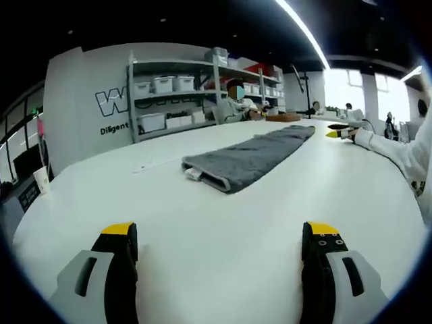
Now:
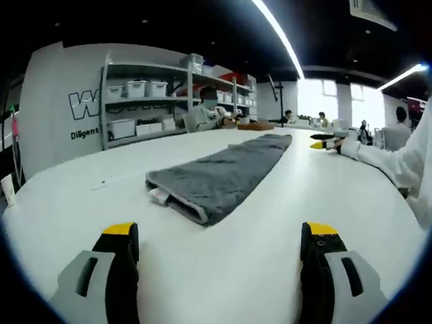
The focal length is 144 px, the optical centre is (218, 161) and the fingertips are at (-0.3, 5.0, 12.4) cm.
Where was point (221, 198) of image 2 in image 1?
[242, 174]
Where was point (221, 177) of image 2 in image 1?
[243, 160]
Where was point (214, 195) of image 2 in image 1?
[236, 172]
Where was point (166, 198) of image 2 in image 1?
[199, 175]
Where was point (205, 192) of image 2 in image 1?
[230, 170]
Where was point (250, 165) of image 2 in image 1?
[271, 152]
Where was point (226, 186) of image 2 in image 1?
[247, 166]
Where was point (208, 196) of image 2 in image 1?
[232, 172]
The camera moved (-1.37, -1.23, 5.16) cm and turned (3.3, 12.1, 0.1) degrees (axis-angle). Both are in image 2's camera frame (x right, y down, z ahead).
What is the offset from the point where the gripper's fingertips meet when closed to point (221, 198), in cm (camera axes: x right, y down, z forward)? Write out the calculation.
Same point in image 1: (242, 174)
Lens distortion: small
Without the rotation = (242, 174) rotated by (-3.3, -12.1, -0.1) degrees = (211, 182)
Disparity in y = 182 - 198 = -16 px
Pixels from centre = 182 - 161 = 21 px
Depth = (focal length · move down - pixels from centre · move ahead) / disparity = (144 · (-1.23) - 21 · 5.16) / (-16) = (-177.12 - 108.36) / (-16) = -285.48 / (-16) = 17.8 cm
Right of the camera = (x - centre x) · depth / focal length = (221 - 218) · 17.8 / 144 = 0.4 cm
Down from the camera = (y - centre y) · depth / focal length = (198 - 161) · 17.8 / 144 = 4.6 cm
Offset = (right, down, depth) - fingertips = (0.4, 4.6, 17.8) - (-0.3, 5.0, 12.4) = (0.7, -0.4, 5.4) cm
If I closed now, would that point be between the fingertips? no
